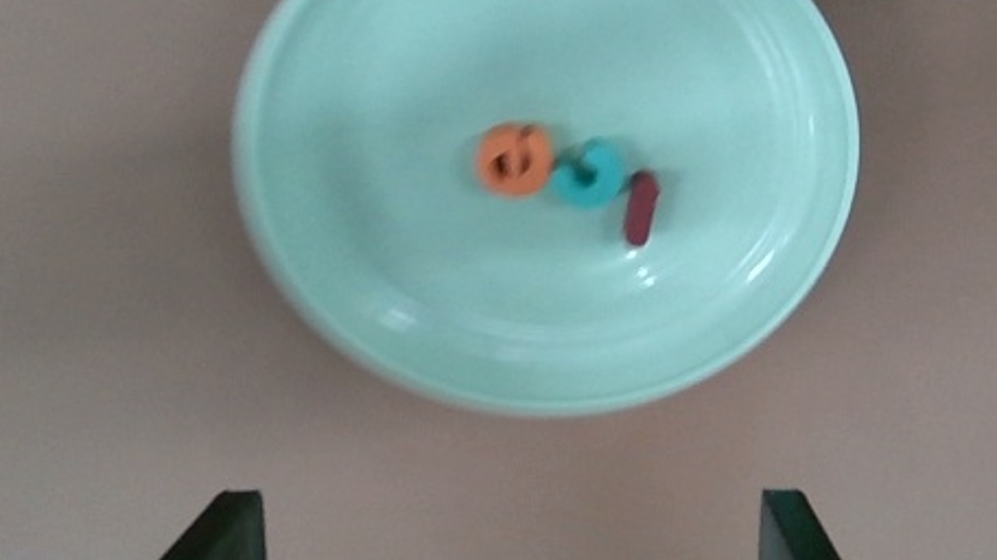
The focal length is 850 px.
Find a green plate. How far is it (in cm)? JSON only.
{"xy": [584, 5], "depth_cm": 26.6}
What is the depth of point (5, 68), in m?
0.274
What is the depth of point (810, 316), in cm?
33.8
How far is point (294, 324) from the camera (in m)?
0.331
